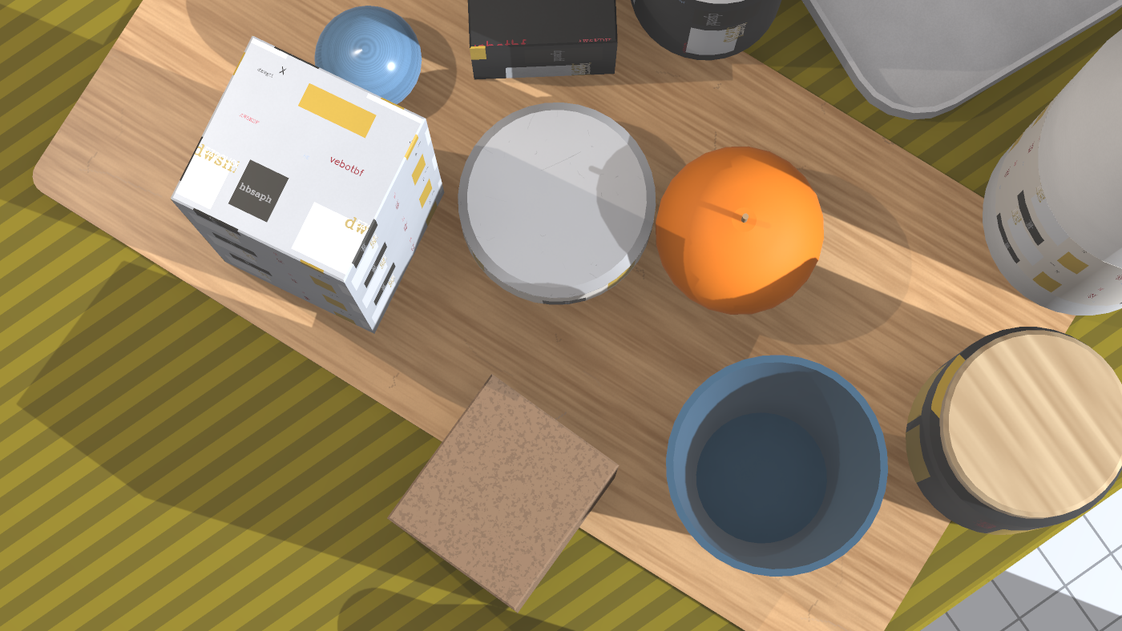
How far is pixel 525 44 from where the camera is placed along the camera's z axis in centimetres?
126.9

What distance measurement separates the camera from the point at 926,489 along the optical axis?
4.256ft

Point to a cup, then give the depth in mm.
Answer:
(776, 465), 1317 mm

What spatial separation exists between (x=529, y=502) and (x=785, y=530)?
0.476 ft

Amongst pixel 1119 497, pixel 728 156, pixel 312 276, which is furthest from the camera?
pixel 1119 497

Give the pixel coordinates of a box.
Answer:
(312,184)

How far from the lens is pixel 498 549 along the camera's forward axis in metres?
1.219

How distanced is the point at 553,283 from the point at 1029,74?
235 mm

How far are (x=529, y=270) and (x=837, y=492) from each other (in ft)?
0.532

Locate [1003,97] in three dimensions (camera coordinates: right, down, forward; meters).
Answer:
(0.196, -0.097, 1.341)

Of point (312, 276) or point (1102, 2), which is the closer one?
point (312, 276)

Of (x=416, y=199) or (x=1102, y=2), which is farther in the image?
(x=1102, y=2)

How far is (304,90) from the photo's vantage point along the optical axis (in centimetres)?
114.5

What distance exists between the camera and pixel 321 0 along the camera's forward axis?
4.406ft

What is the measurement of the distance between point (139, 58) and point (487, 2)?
171 millimetres

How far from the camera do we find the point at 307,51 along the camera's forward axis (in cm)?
134.0

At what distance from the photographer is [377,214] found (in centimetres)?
114.1

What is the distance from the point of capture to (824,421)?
4.220 feet

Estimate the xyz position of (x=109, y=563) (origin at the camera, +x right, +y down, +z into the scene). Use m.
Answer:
(-0.196, 0.108, 1.319)
